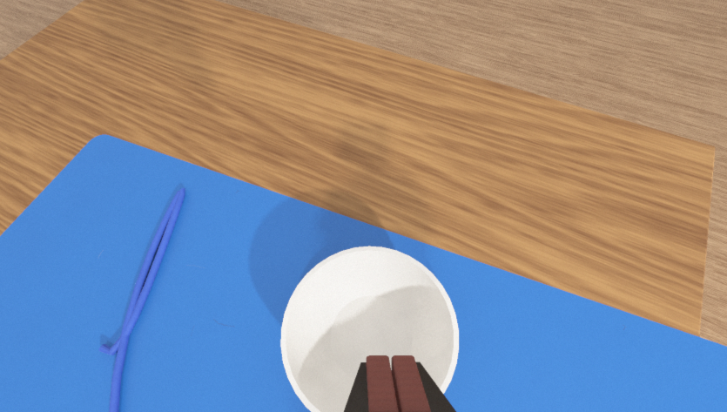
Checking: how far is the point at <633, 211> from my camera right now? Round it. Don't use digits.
twenty-seven centimetres
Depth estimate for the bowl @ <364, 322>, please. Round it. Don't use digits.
twenty-four centimetres
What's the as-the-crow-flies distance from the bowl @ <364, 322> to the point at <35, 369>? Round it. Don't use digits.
twenty-four centimetres
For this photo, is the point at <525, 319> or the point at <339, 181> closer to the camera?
the point at <525, 319>
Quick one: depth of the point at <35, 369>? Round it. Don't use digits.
twenty-four centimetres
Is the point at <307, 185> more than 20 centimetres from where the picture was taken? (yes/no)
yes
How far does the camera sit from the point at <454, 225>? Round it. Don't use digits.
twenty-eight centimetres
